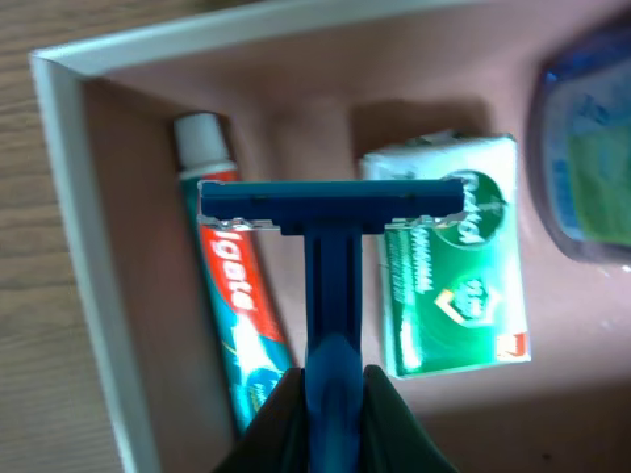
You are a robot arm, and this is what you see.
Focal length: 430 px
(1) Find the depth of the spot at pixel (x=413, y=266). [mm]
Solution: About 151 mm.
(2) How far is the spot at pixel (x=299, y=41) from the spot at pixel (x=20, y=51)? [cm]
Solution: About 14.2 cm.
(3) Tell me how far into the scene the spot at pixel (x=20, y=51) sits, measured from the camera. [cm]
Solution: About 17.7 cm.
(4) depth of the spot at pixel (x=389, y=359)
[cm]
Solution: About 16.1 cm.
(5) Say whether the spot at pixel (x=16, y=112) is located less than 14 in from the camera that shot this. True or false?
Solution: True.
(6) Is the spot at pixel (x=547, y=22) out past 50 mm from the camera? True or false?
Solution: True.
